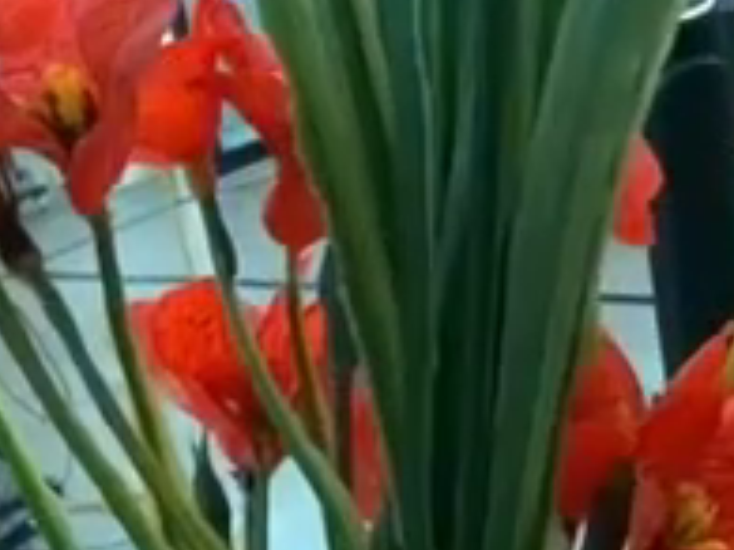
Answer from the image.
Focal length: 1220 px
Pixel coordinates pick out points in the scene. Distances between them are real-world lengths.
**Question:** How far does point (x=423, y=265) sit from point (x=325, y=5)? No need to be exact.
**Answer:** 21 millimeters

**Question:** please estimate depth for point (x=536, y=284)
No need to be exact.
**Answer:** 90 millimeters

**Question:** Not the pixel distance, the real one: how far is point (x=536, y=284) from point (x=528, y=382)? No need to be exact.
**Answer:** 8 millimeters

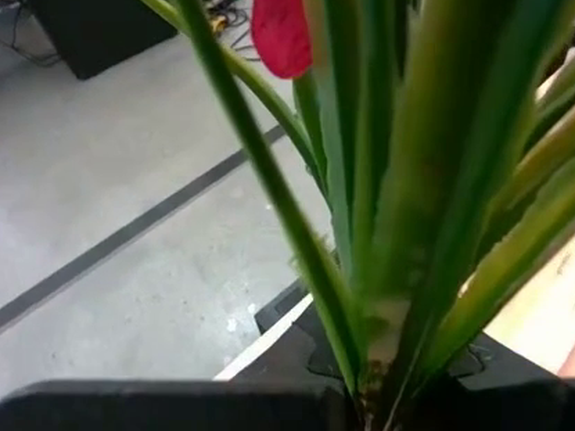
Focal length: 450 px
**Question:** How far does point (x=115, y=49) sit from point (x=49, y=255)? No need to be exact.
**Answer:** 1193 millimeters

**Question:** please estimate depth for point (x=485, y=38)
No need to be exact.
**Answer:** 51 millimeters

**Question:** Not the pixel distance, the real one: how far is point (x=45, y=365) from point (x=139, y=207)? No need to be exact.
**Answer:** 597 millimeters

